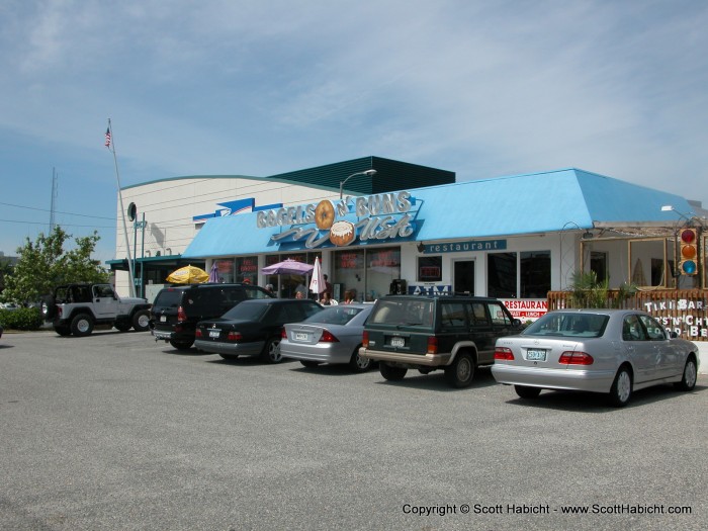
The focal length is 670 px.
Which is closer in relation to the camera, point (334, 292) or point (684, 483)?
point (684, 483)

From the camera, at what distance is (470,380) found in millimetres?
12469

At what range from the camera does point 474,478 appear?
19.9 feet

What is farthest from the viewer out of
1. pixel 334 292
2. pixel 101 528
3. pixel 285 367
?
pixel 334 292

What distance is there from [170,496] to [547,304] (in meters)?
14.2

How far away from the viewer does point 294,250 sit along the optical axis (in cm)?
2655

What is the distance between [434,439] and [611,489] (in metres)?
2.36

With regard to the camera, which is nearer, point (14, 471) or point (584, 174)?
point (14, 471)

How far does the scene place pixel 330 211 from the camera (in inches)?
985

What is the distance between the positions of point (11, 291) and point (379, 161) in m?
20.1

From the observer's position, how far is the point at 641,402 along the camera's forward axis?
34.9 feet

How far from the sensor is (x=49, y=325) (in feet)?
102

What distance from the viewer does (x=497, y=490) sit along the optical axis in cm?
572

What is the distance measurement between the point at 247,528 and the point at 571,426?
5236 mm

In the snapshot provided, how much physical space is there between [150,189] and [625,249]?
33845 millimetres

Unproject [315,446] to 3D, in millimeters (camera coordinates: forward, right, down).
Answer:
(7289, -423, 1968)

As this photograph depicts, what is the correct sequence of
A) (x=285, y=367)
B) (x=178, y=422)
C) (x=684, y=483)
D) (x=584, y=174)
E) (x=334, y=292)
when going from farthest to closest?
(x=334, y=292), (x=584, y=174), (x=285, y=367), (x=178, y=422), (x=684, y=483)

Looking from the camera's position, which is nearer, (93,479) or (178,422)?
(93,479)

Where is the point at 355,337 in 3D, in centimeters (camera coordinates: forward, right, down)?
(1397, 3, 150)

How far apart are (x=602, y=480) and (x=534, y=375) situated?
12.8 feet

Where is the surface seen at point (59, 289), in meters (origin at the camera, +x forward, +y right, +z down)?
(25.73, -11.31, 0.93)

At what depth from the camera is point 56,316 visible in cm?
2481

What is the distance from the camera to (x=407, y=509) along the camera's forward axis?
17.1 feet
